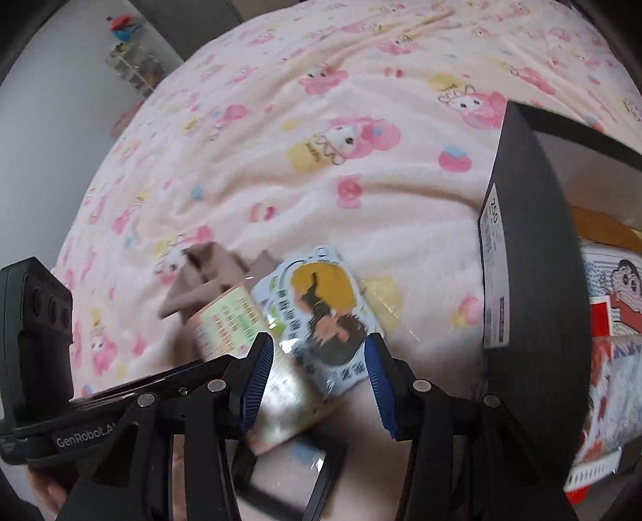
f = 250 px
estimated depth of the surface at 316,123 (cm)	22.7
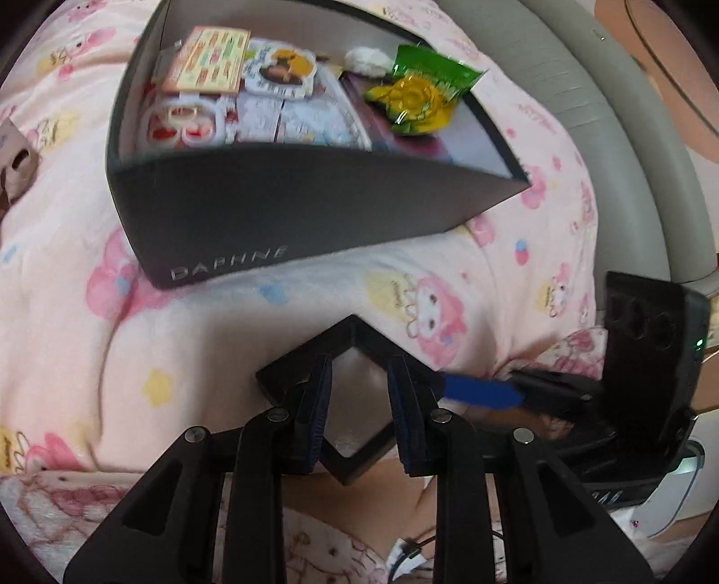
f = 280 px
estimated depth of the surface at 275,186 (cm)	9.5
